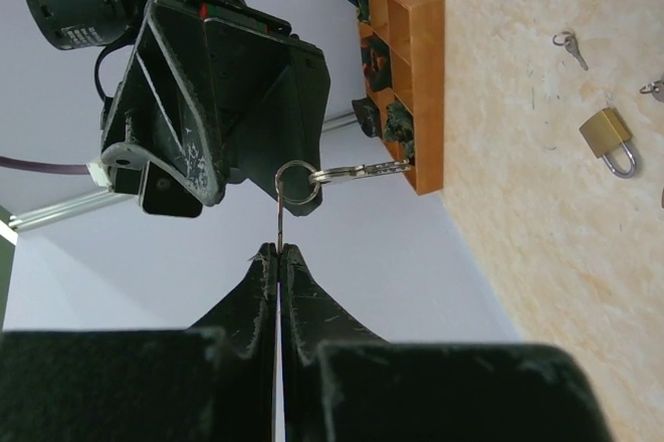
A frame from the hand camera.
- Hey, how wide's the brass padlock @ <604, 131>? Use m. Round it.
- 0.03 metres.
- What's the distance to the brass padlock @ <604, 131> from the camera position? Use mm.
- 355 millimetres.
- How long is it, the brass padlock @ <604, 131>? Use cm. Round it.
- 6 centimetres.
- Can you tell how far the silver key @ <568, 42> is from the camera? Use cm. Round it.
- 38 centimetres.
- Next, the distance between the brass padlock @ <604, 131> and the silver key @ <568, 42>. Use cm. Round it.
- 8 centimetres.
